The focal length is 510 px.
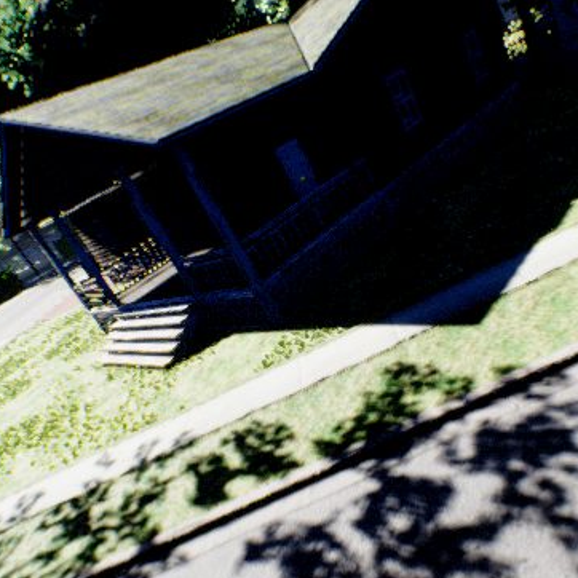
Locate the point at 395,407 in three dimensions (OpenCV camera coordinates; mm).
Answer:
(1412, 1564, 6509)

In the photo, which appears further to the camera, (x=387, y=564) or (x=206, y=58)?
(x=206, y=58)

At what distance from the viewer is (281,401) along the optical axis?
323 inches

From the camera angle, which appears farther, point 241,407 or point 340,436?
point 241,407

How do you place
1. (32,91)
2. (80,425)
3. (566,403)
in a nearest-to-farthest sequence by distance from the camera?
(566,403) → (80,425) → (32,91)

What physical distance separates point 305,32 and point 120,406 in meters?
11.2

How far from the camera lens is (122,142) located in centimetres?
1021

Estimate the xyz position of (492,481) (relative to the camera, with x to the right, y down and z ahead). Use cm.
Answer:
(204, 192, 482)

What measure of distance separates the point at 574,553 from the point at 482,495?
1029mm

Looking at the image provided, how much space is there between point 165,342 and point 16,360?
13.4 m

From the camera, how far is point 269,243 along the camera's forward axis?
15.0 metres

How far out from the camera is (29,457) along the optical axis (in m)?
12.0

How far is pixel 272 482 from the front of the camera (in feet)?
21.2

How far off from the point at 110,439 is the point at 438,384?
23.0ft

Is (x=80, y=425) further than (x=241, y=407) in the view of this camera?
Yes

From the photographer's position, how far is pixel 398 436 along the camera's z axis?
6.04 meters

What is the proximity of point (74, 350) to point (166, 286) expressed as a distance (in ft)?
18.3

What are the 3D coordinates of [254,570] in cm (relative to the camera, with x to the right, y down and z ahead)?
(-34, 303, 545)

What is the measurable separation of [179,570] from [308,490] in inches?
68.6

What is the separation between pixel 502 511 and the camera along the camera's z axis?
4459 mm

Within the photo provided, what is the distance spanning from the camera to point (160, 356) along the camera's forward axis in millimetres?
13268

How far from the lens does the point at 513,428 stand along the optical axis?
5284 millimetres

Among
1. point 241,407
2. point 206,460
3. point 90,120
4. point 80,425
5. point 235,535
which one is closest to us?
point 235,535
